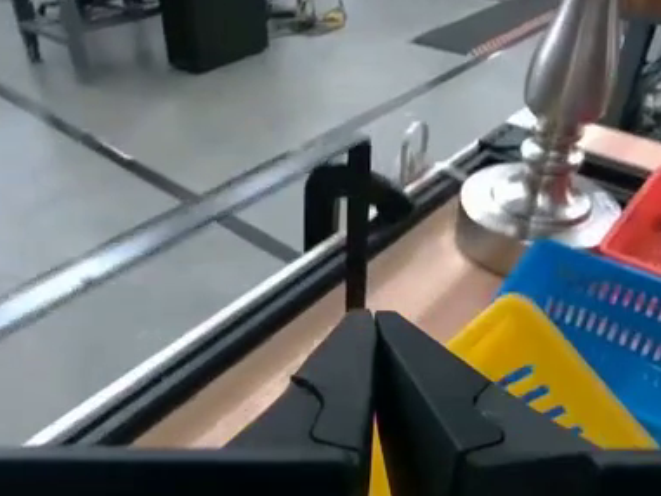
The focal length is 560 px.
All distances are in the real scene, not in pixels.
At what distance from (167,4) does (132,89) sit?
1.623 feet

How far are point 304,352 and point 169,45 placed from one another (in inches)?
125.79

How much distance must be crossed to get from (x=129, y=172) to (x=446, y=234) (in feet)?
6.849

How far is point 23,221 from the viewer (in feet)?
6.687

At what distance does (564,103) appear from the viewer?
0.396 meters

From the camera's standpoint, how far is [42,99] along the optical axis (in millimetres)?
2935

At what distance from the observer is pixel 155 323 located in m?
1.650

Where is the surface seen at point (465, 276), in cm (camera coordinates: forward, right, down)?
(42.7, 10.3, 2.2)

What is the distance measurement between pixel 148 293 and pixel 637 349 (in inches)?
62.60

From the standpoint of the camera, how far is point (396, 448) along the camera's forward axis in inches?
3.28

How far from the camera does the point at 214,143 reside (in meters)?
2.531

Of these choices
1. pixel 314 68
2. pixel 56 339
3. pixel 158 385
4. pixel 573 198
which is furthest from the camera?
pixel 314 68

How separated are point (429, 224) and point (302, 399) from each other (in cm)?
42.6

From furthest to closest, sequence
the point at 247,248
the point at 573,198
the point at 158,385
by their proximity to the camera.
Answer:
the point at 247,248, the point at 573,198, the point at 158,385

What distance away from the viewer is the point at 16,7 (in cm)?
318.2

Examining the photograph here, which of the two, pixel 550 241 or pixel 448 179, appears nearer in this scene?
pixel 550 241

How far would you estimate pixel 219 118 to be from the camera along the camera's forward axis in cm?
274.2

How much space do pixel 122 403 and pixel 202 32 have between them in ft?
10.088

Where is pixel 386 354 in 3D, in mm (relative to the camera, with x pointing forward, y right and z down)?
(86, 8, 16)

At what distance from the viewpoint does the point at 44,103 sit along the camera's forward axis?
113.85 inches

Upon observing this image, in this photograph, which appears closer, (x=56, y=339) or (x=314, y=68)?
(x=56, y=339)

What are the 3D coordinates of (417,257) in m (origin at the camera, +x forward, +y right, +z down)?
(0.444, 0.068, 0.007)

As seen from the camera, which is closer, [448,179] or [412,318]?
[412,318]
